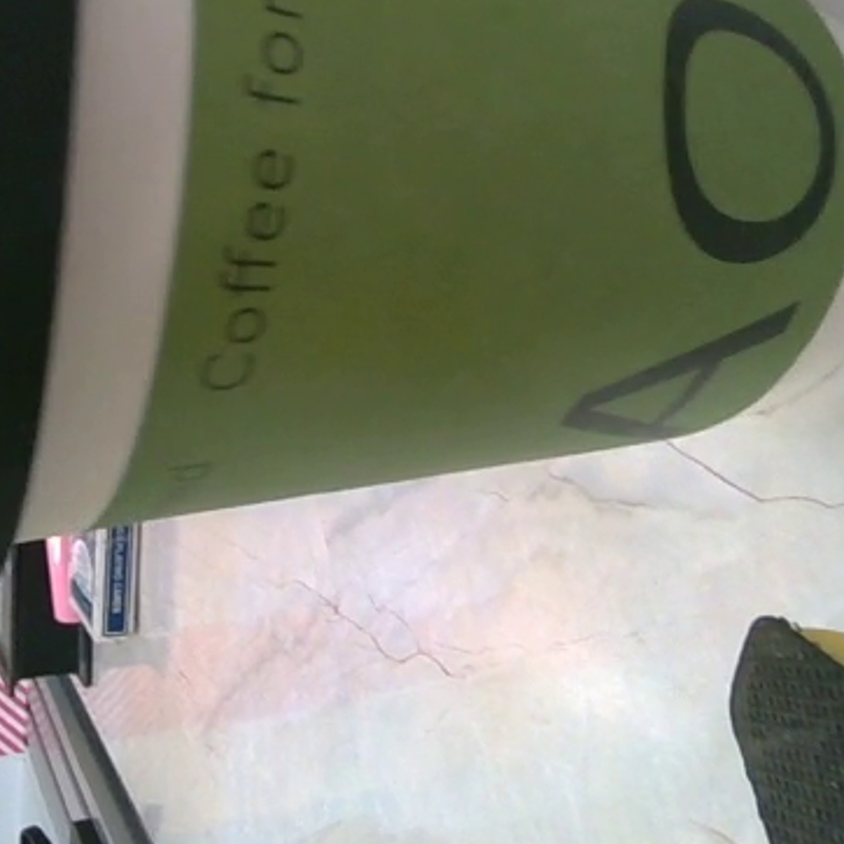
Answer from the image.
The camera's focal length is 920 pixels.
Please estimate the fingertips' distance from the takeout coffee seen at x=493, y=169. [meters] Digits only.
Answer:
0.054
